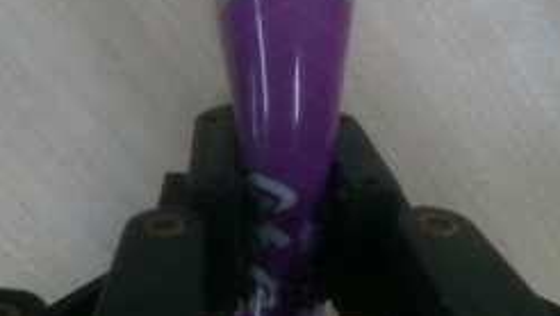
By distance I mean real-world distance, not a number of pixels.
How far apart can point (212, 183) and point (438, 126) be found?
0.064 meters

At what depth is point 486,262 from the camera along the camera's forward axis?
0.067 m

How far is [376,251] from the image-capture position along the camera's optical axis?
7.8 centimetres

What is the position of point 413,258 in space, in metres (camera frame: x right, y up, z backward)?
(0.017, -0.013, -0.068)

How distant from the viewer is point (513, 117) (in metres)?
0.118

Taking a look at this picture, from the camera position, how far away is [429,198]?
0.124m

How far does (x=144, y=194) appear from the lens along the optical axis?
0.385 ft

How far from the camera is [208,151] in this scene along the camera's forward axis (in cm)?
8.0

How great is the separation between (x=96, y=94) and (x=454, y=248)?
0.259ft

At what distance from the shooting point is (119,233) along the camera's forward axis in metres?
0.121

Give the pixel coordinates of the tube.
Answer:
(287, 53)

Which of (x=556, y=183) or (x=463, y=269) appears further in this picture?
(x=556, y=183)

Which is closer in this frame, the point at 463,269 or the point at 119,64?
the point at 463,269

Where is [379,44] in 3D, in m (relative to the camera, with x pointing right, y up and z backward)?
(0.021, 0.025, -0.109)

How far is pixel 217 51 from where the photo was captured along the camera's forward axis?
0.348ft

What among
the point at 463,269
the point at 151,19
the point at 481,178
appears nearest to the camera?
the point at 463,269

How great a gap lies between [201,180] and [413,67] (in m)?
0.060

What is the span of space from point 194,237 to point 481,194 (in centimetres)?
8.3
